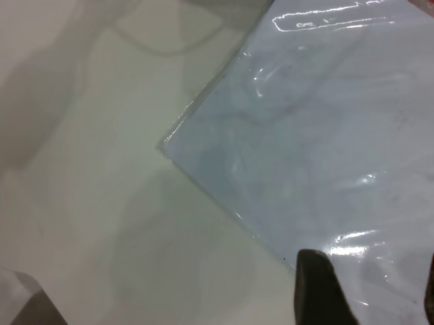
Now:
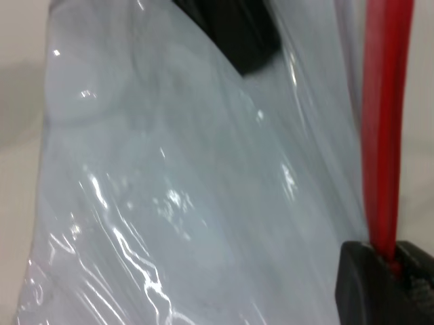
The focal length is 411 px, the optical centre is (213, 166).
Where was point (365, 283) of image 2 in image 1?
on the gripper
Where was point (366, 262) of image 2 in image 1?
on the gripper
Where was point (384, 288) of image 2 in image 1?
on the gripper
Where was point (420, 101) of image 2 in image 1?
out of view
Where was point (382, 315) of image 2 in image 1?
on the gripper
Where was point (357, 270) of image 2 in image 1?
on the gripper
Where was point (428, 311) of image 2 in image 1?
on the gripper
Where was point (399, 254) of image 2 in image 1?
on the gripper
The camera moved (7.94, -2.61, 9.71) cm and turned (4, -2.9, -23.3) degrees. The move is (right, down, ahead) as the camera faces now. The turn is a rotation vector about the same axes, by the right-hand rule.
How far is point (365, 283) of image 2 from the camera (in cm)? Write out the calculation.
In image 1: it moves with the camera, so can't triangulate
Depth by eye ≈ 11.2 cm
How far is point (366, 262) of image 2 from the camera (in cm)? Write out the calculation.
In image 1: it moves with the camera, so can't triangulate
Depth by eye ≈ 11.6 cm
